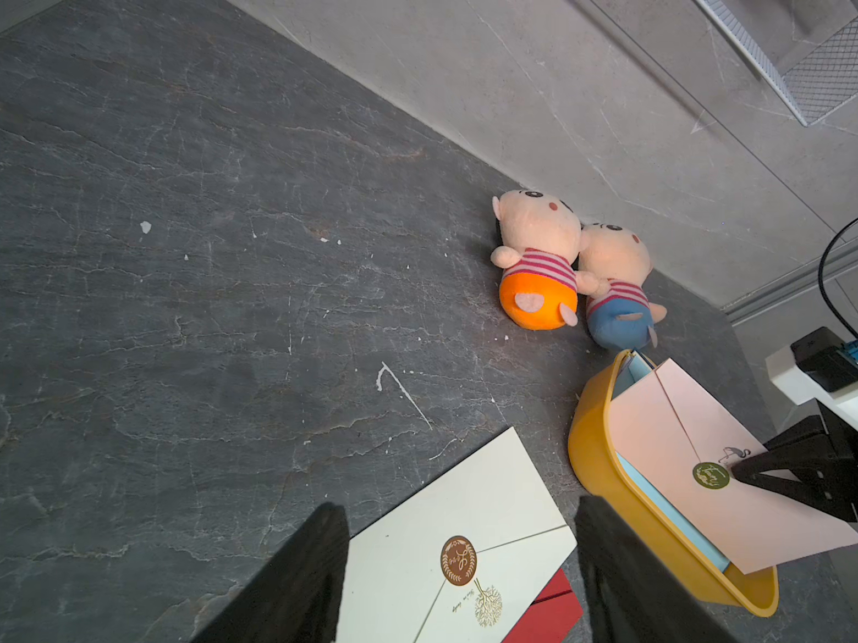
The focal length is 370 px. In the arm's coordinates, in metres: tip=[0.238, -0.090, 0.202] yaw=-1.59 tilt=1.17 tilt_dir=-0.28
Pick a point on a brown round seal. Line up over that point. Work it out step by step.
Brown round seal: at (457, 553)
Where the gripper would land: (302, 570)
Error right in the picture: about 0.111 m
Error up in the picture: about 0.013 m
Picture right, in the arm's axes = (cos(yaw), sin(yaw)) = (cos(-1.59), sin(-1.59)) = (-0.019, -1.000)
Picture up, in the arm's axes = (-sin(yaw), cos(yaw)) = (1.000, -0.019)
Move = error right * picture right + error up * picture up = 0.111 * (-0.019, -1.000) + 0.013 * (1.000, -0.019) = (0.011, -0.111) m
Goal = tip + move = (0.238, -0.090) + (0.011, -0.111) = (0.249, -0.201) m
Distance to move = sqrt(0.011^2 + (-0.111)^2) = 0.112 m
Already lined up (within 0.02 m)? 0.112 >= 0.02, so no
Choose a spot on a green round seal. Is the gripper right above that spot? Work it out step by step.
Green round seal: at (710, 472)
Where the gripper would land: (302, 570)
Error right in the picture: about 0.337 m
Error up in the picture: about 0.076 m
Picture right, in the arm's axes = (cos(yaw), sin(yaw)) = (cos(-1.59), sin(-1.59)) = (-0.019, -1.000)
Picture up, in the arm's axes = (-sin(yaw), cos(yaw)) = (1.000, -0.019)
Move = error right * picture right + error up * picture up = 0.337 * (-0.019, -1.000) + 0.076 * (1.000, -0.019) = (0.070, -0.338) m
Goal = tip + move = (0.238, -0.090) + (0.070, -0.338) = (0.308, -0.428) m
Distance to move = sqrt(0.070^2 + (-0.338)^2) = 0.345 m
Lined up (within 0.02 m)? 0.345 >= 0.02, so no
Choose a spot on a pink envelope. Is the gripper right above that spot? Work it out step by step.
Pink envelope: at (674, 429)
Where the gripper would land: (302, 570)
Error right in the picture: about 0.296 m
Error up in the picture: about 0.109 m
Picture right, in the arm's axes = (cos(yaw), sin(yaw)) = (cos(-1.59), sin(-1.59)) = (-0.019, -1.000)
Picture up, in the arm's axes = (-sin(yaw), cos(yaw)) = (1.000, -0.019)
Move = error right * picture right + error up * picture up = 0.296 * (-0.019, -1.000) + 0.109 * (1.000, -0.019) = (0.103, -0.298) m
Goal = tip + move = (0.238, -0.090) + (0.103, -0.298) = (0.341, -0.388) m
Distance to move = sqrt(0.103^2 + (-0.298)^2) = 0.315 m
Lined up (within 0.02 m)? 0.315 >= 0.02, so no
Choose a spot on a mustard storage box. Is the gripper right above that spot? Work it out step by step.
Mustard storage box: at (751, 592)
Where the gripper would land: (302, 570)
Error right in the picture: about 0.411 m
Error up in the picture: about -0.010 m
Picture right, in the arm's axes = (cos(yaw), sin(yaw)) = (cos(-1.59), sin(-1.59)) = (-0.019, -1.000)
Picture up, in the arm's axes = (-sin(yaw), cos(yaw)) = (1.000, -0.019)
Move = error right * picture right + error up * picture up = 0.411 * (-0.019, -1.000) + (-0.010) * (1.000, -0.019) = (-0.018, -0.411) m
Goal = tip + move = (0.238, -0.090) + (-0.018, -0.411) = (0.220, -0.501) m
Distance to move = sqrt((-0.018)^2 + (-0.411)^2) = 0.411 m
Lined up (within 0.02 m)? 0.411 >= 0.02, so no
